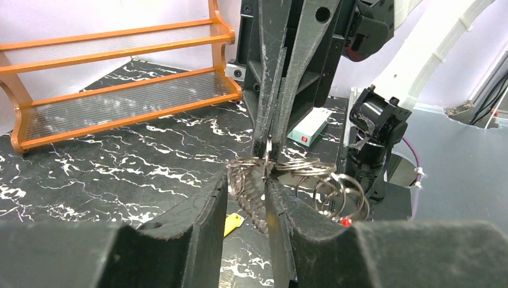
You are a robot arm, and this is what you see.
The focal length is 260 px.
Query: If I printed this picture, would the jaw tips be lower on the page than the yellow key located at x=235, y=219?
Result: no
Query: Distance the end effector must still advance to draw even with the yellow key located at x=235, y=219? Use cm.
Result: 9.5
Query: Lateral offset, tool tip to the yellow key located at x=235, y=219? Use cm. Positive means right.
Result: -2.0
